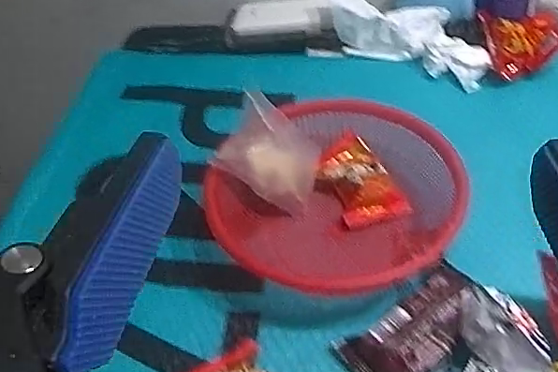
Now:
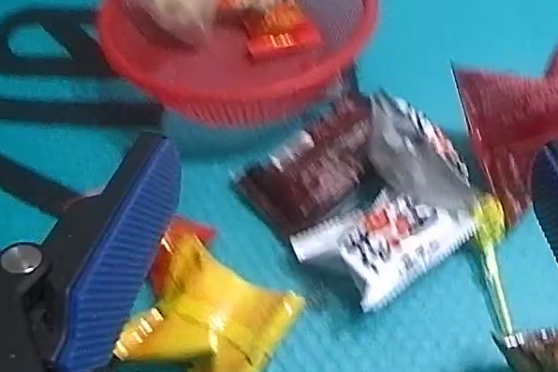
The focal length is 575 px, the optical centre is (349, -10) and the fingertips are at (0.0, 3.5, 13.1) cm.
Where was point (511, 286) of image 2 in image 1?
out of view
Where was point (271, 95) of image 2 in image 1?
[364, 262]
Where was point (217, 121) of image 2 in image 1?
[314, 287]
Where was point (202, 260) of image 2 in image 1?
out of view
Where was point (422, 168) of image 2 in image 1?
[509, 345]
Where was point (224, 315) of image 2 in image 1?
out of view
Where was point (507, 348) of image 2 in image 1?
out of view
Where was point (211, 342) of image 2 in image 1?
out of view
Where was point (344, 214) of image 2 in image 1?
out of view
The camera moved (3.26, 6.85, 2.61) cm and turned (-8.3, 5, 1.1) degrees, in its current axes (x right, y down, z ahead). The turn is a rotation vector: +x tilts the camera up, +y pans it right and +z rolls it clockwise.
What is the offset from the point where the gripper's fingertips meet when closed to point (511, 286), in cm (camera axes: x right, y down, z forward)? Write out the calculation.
Same point in image 1: out of view, so can't triangulate
Estimated depth ~ 26.6 cm
Right of the camera ~ 8.6 cm
Down from the camera ~ 15.6 cm
From the fingertips = (right, down, depth) - fingertips = (8.6, 15.6, 26.6) - (0.0, 3.5, 13.1) = (8.6, 12.1, 13.5) cm
Would the fingertips close on that exact spot? no
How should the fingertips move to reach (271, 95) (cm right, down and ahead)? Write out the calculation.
Same point in image 1: (364, 262)
Lens distortion: too large to triangulate
Estimated depth ~ 30.0 cm
Right of the camera = (x - centre x) * depth / focal length = (271 - 349) * 30.0 / 575 = -4.1 cm
Down from the camera = (y - centre y) * depth / focal length = (95 - (-10)) * 30.0 / 575 = 5.5 cm
From the fingertips = (right, down, depth) - fingertips = (-4.1, 5.5, 30.0) - (0.0, 3.5, 13.1) = (-4.1, 2.0, 16.9) cm
Would the fingertips close on that exact spot? no
